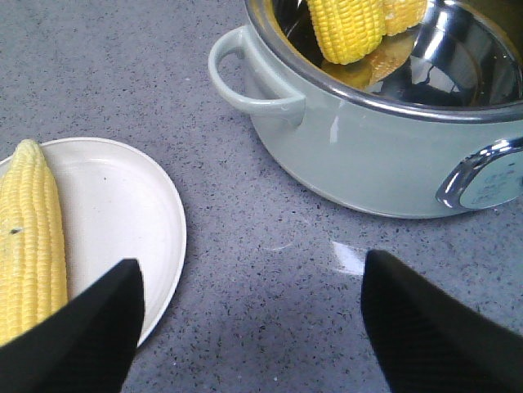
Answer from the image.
Estimate the distance from the fingertips to the pot. approx. 14 cm
Estimate the distance from the fingertips to the white plate. approx. 24 cm
